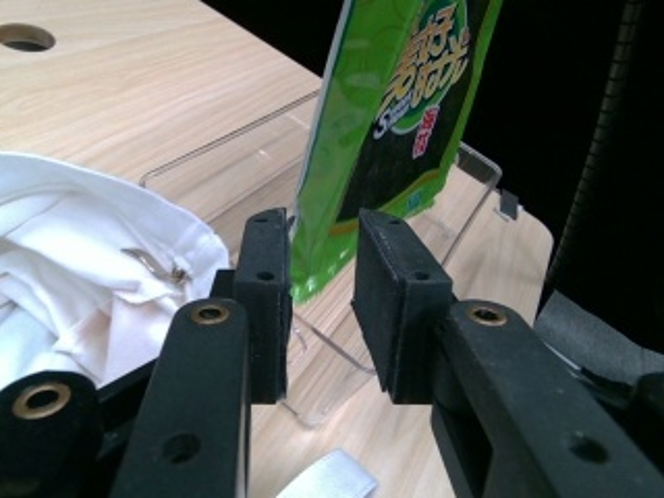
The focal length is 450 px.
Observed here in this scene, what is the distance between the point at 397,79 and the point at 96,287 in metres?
0.164

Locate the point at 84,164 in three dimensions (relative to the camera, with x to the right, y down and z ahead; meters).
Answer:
(-0.184, -0.062, 0.318)

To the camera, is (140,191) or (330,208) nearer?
(330,208)

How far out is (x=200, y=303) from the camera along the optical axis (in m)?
0.076

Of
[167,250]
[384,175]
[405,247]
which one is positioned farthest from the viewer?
[167,250]

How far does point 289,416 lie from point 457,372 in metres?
0.207

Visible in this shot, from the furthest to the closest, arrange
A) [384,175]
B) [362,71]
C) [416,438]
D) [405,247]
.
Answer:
[416,438], [384,175], [362,71], [405,247]

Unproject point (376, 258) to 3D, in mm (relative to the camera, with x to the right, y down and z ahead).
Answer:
(9, 2, 94)

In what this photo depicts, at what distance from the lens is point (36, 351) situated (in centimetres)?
21.2

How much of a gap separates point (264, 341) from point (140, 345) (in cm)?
13.4

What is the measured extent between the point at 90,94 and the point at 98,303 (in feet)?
0.800

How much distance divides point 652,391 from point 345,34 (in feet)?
0.338

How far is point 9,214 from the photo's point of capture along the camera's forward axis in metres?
0.192

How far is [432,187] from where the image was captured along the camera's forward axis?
0.689ft

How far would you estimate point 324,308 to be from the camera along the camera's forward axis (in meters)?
0.321

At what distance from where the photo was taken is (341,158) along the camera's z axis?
0.141 m

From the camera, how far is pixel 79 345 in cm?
21.7

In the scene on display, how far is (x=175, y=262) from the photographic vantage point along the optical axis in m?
0.205

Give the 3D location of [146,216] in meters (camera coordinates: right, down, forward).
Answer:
(-0.084, -0.015, 0.198)

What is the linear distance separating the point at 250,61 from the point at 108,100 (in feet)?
0.627

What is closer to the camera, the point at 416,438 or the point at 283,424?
the point at 283,424

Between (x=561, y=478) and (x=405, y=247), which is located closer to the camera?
(x=561, y=478)

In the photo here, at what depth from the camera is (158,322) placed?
0.195m
